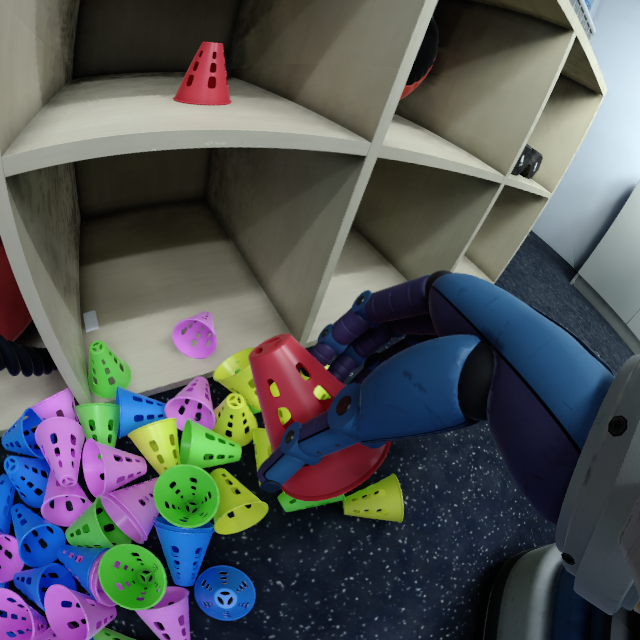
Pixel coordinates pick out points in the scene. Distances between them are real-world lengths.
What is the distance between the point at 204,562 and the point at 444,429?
412mm

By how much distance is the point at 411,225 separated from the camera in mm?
806

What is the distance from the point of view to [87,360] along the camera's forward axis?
0.45 meters

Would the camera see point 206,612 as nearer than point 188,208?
Yes

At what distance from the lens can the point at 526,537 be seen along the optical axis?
0.44 metres

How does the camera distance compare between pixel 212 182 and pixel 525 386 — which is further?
pixel 212 182

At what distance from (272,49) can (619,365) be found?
1682 millimetres

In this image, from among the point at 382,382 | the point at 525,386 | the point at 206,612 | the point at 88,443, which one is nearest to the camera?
the point at 525,386

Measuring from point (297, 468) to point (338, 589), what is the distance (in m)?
0.35

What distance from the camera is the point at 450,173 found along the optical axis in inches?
26.29

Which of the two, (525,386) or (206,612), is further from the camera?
(206,612)

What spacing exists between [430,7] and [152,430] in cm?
60.7

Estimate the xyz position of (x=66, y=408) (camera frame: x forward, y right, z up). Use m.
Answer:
(0.344, -0.350, -0.122)

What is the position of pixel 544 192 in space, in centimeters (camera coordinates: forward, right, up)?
(73.7, 64.8, 36.8)

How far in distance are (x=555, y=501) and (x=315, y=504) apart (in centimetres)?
40.7

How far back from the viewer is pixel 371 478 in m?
0.47

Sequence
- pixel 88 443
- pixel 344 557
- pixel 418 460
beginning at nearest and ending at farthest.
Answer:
pixel 88 443 < pixel 344 557 < pixel 418 460

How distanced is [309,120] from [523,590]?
69.7 centimetres

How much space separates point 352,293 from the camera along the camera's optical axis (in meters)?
0.76

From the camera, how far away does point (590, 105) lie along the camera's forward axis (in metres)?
0.56

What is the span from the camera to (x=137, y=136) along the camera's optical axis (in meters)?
0.21

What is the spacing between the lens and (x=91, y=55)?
416 millimetres

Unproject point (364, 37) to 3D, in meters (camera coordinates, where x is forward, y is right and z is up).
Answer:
(0.296, 0.055, 0.351)
